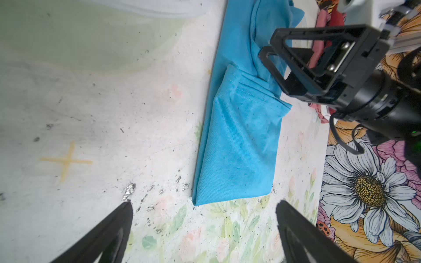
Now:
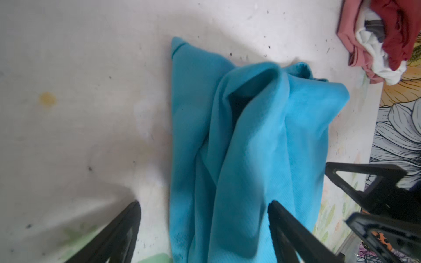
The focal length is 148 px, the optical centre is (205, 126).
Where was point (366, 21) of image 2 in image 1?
hidden
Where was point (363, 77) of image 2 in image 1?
[316, 116]
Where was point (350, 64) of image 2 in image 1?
[308, 105]
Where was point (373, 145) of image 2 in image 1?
[325, 172]
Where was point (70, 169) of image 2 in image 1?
[207, 99]
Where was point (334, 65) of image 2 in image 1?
[300, 102]
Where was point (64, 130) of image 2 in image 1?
[209, 84]
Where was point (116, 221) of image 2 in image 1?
on the gripper
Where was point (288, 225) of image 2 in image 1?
on the gripper
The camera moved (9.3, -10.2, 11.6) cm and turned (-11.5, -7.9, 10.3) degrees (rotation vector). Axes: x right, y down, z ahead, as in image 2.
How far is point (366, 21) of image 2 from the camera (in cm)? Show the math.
Match in image 1: hidden, so can't triangulate
Depth: about 20.9 cm
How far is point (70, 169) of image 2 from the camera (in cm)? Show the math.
Match in image 1: (207, 99)
Lens distortion: small
With the camera's turn undone = (207, 99) rotated by (11.5, 7.9, -10.3) degrees = (220, 65)
Parallax in x = 220 - 70 = 150 px
Pixels from centre = 220 - 205 = 15 px
Depth = (focal length * move right - pixels from centre * move ahead) / parallax = (148 * 9.3 - 15 * 11.6) / 150 = (1376.4 - 174) / 150 = 1202.4 / 150 = 8.0 cm
